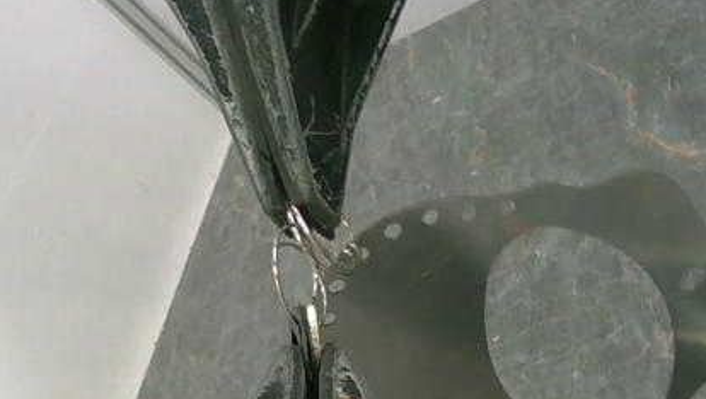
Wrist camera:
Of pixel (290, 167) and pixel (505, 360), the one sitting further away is pixel (505, 360).
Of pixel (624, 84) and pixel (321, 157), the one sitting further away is pixel (624, 84).
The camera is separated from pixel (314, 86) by 6 in.
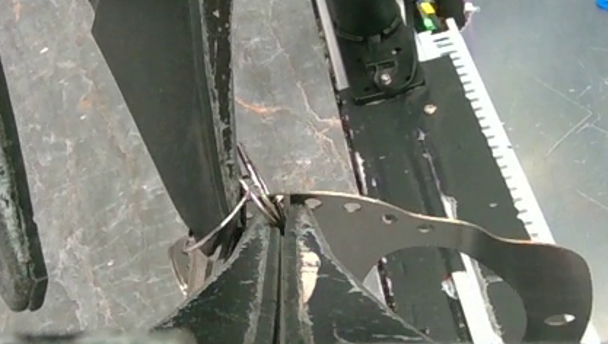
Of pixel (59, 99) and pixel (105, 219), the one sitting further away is pixel (59, 99).
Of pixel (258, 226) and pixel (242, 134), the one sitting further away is pixel (242, 134).
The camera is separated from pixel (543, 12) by 24 in.
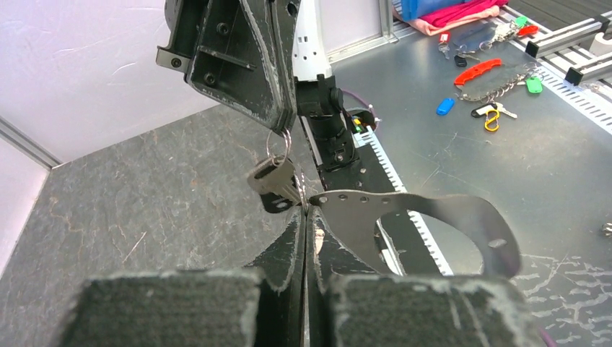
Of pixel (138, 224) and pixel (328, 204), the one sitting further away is pixel (138, 224).
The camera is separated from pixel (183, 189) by 27 in.
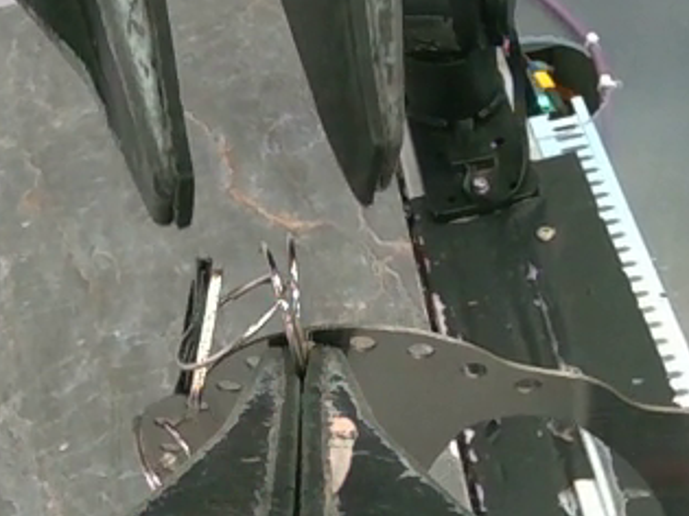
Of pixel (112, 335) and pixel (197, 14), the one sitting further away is pixel (197, 14).
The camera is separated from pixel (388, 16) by 5 in.
